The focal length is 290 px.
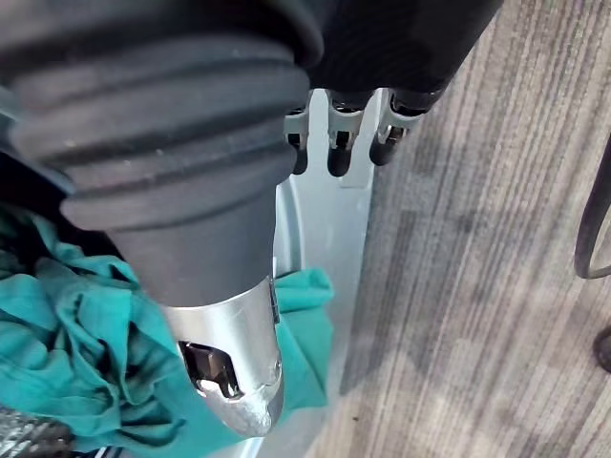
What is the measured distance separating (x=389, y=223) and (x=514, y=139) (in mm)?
148

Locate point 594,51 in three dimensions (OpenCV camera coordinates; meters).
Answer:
(0.258, -0.165, 0.242)

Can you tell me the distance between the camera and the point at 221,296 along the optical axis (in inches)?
2.49

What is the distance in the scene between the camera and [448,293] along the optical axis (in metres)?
0.346

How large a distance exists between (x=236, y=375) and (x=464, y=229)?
327 mm

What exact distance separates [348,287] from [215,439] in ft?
0.769

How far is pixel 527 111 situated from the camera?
0.903ft

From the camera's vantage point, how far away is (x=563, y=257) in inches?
11.17

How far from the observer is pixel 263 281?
0.069 m

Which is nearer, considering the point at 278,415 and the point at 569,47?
the point at 278,415

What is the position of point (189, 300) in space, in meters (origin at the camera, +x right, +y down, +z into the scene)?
(-0.023, 0.013, 0.062)

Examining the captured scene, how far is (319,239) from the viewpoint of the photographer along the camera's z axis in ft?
0.872

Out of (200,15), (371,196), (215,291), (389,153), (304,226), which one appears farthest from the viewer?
(371,196)

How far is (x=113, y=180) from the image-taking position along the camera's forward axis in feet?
0.159

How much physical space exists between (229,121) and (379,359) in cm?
43.4

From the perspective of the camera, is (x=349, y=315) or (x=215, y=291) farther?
(x=349, y=315)

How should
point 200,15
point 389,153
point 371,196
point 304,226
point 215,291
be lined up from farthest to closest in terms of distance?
point 371,196 → point 304,226 → point 389,153 → point 215,291 → point 200,15

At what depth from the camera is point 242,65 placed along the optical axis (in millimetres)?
47

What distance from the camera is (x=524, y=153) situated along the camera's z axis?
0.283m

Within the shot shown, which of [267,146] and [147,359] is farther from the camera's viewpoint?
[147,359]

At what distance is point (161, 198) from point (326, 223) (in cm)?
22.6

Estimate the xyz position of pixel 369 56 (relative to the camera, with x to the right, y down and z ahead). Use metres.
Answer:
(0.018, -0.046, 0.073)

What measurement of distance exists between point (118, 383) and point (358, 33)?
0.185m
